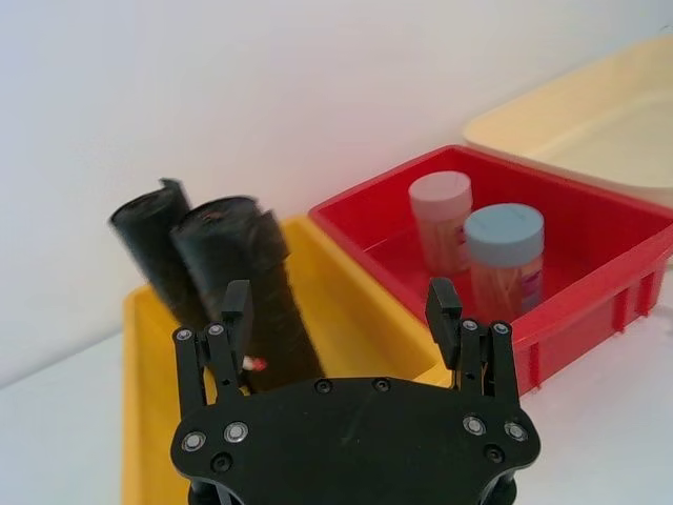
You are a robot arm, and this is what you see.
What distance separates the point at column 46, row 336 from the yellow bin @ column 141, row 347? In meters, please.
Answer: 0.198 m
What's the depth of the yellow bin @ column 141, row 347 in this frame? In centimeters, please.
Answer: 31.2 cm
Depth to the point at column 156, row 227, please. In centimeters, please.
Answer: 24.9 cm
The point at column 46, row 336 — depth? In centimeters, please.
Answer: 43.1 cm
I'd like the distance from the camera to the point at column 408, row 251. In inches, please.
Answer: 16.6 in
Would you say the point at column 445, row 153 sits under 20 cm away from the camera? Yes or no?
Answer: no
